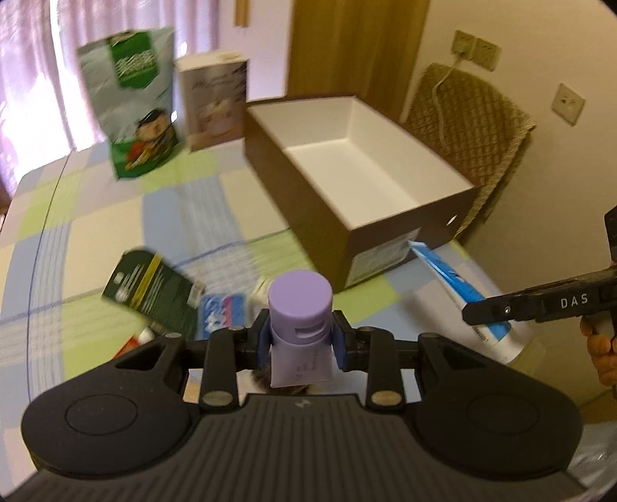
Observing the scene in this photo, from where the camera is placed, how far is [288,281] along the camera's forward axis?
12.9 cm

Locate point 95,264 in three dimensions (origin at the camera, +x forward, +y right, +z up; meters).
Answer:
(0.331, -0.295, -0.026)

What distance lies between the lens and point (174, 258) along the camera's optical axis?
0.356 metres

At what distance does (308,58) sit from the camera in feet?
2.152

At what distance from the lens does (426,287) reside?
362 millimetres

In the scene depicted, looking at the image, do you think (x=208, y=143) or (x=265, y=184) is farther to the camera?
(x=208, y=143)

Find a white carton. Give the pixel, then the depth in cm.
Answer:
[214, 100], 46.9 cm

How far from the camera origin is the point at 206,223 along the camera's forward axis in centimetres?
40.5

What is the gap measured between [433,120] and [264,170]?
653 millimetres

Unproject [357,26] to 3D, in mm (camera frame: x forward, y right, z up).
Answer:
(631, 155, 623)

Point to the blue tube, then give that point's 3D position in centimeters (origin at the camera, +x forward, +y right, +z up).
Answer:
[451, 278], at (21.8, 12.5, -2.7)

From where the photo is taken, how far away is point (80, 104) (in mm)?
963

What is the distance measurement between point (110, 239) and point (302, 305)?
15.03 inches

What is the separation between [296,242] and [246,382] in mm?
202

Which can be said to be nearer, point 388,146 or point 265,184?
point 265,184

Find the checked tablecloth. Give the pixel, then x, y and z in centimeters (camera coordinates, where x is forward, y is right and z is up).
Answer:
(96,216), at (38.9, -34.4, 5.0)

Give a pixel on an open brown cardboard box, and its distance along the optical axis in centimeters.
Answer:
(366,162), 54.9 centimeters

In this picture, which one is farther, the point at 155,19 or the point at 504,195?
the point at 155,19

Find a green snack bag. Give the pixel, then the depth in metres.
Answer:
(131, 104), 0.373 metres

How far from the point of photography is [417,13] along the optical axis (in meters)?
0.651

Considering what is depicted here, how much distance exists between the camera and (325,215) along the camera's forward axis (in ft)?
0.958

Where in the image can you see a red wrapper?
(127, 348)

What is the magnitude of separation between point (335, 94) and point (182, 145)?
1.079 feet
